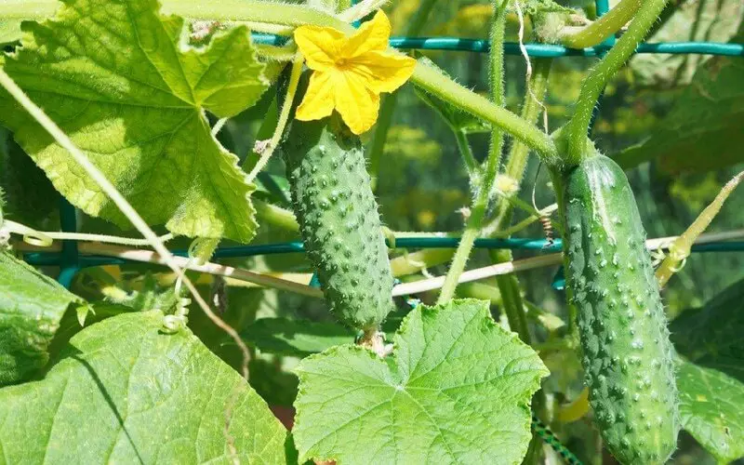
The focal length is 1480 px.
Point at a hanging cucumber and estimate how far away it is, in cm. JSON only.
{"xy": [340, 220], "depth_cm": 65.2}
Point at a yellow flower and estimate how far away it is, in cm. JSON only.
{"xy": [350, 72], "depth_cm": 65.0}
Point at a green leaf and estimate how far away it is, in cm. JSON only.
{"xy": [296, 336], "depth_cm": 80.0}
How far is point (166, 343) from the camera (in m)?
0.671
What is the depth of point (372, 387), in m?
0.661
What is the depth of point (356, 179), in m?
0.661
